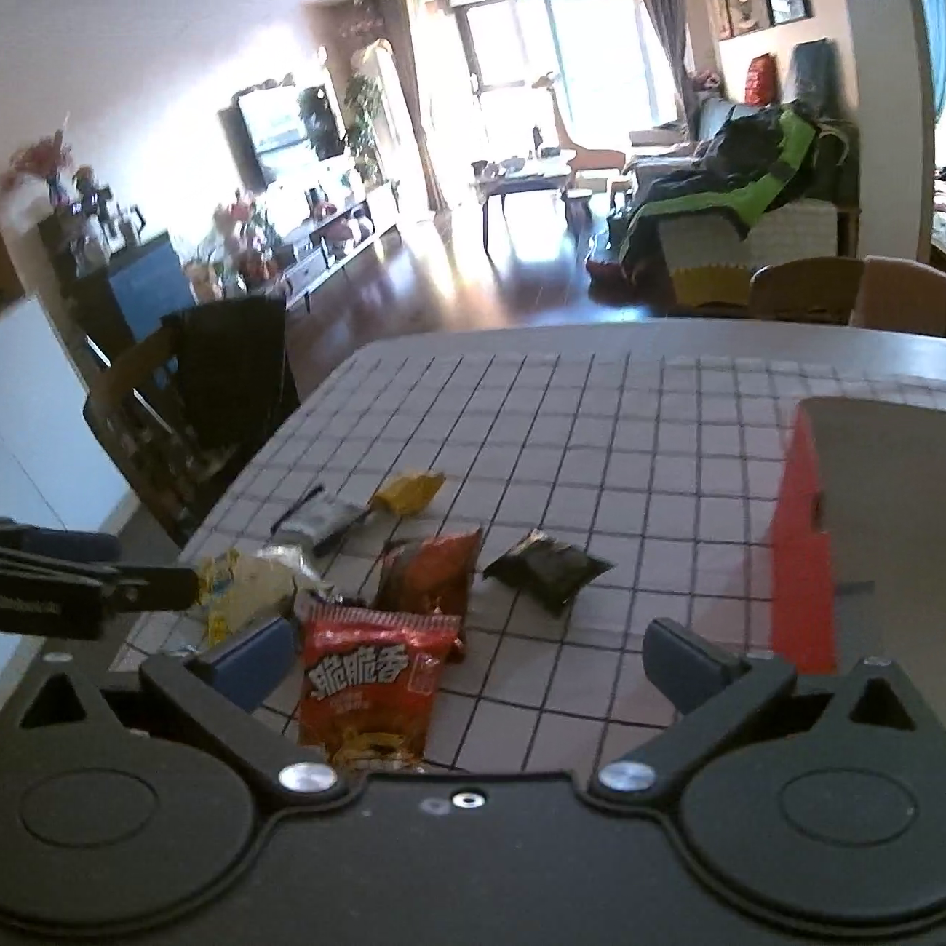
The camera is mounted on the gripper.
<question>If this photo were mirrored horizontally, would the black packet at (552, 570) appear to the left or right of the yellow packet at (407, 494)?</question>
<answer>left</answer>
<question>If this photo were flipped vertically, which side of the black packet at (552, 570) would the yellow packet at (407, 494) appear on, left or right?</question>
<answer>left</answer>
